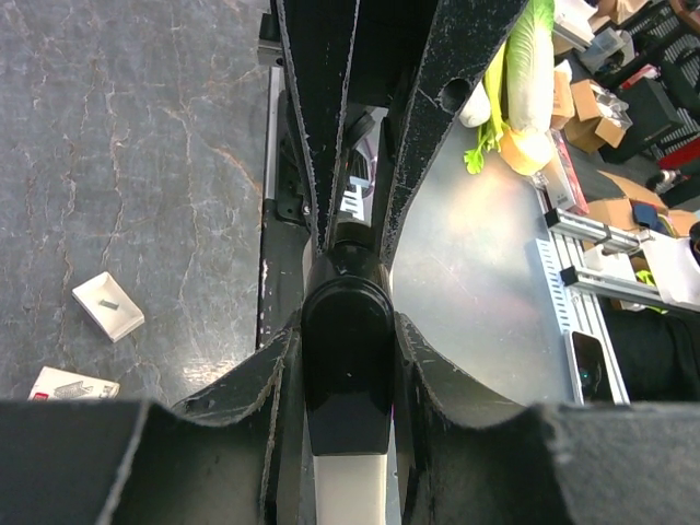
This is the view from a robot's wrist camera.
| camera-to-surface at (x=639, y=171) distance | 119.5 inches. |
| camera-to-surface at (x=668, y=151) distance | 121.3 inches. |
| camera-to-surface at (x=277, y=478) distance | 3.0 inches. |
